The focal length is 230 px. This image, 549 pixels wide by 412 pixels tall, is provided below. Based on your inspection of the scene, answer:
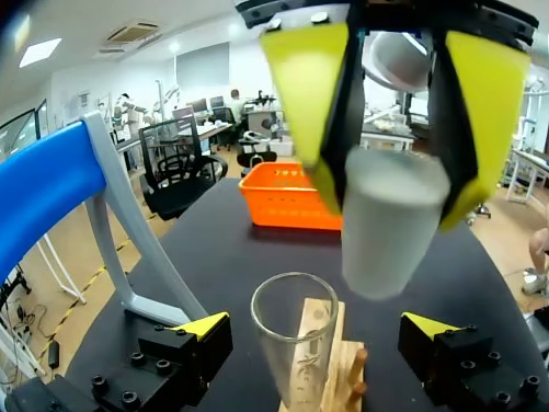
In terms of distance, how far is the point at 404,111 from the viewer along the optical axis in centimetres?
400.6

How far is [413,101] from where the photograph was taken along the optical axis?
3.876m

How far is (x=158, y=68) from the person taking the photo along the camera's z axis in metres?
4.615

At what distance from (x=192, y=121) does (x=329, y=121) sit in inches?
67.01

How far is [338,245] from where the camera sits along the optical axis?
15.52 inches

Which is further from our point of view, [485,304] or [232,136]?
[232,136]

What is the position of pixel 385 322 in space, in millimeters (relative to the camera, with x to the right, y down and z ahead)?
(137, 147, 243)

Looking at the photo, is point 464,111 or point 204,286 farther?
point 204,286

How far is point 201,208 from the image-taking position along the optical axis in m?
0.560

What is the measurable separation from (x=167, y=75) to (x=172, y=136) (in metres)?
4.901

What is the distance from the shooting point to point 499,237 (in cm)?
145.7

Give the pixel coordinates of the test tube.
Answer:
(293, 342)

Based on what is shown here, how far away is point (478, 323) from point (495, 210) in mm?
2928

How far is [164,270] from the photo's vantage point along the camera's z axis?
21.3 centimetres

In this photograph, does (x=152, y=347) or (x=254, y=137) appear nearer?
(x=152, y=347)

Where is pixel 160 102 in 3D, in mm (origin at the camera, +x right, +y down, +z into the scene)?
(-1477, -1320, 2485)

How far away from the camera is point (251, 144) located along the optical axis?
2.469 meters

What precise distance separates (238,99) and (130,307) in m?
4.603
